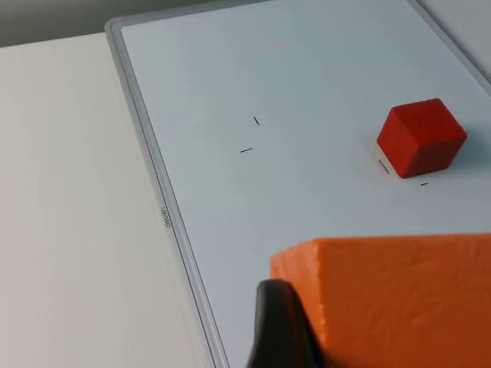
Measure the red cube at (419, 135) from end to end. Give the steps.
Physical span ≈ 7.4 cm
Endpoints: (400, 106), (442, 169)
Apparent span = √((442 − 400)² + (169 − 106)²) = 76 px
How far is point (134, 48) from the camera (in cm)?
63.0
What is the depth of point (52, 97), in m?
0.59
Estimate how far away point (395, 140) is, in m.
0.51
